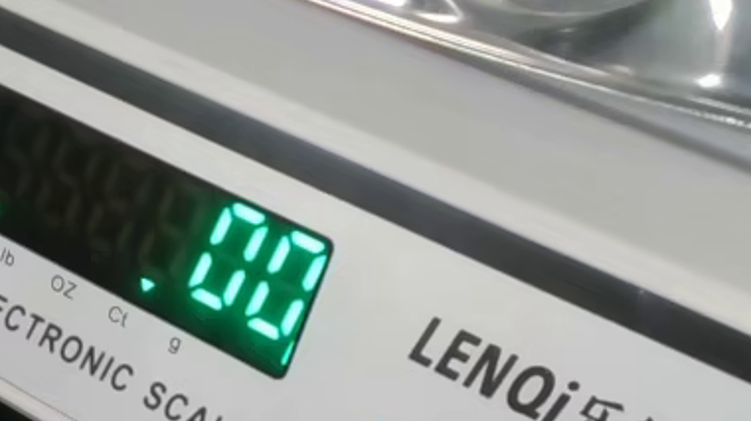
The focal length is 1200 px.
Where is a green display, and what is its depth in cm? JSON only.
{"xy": [230, 271], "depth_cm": 20.4}
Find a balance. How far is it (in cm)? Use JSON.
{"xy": [493, 331], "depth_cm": 18.5}
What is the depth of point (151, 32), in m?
0.208
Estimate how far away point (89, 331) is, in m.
0.217
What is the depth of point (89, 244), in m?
0.215
